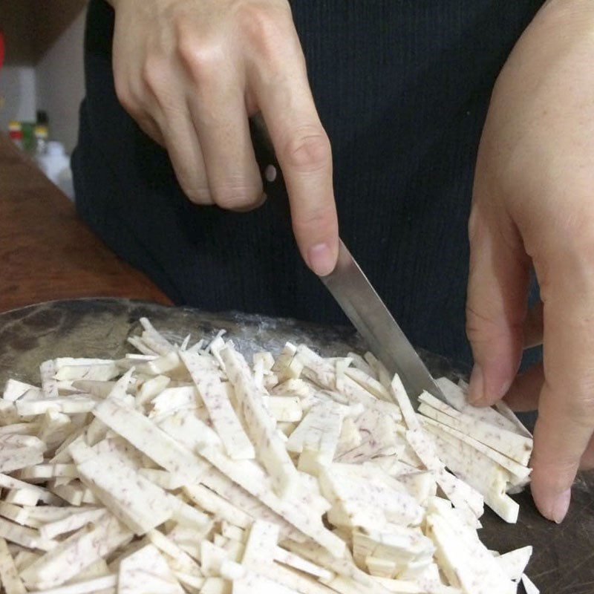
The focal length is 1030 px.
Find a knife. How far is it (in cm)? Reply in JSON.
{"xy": [353, 286], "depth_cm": 40.4}
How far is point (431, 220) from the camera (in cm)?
50.0
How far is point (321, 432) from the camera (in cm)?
36.0
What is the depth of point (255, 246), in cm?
51.4
